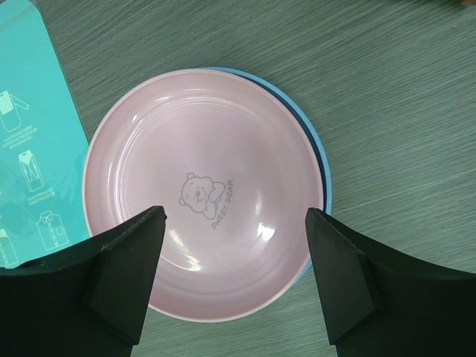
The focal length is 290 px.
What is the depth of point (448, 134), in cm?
22.0
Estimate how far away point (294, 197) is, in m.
0.22
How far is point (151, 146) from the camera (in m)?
0.25
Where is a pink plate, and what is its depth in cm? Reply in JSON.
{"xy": [197, 143], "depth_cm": 24.1}
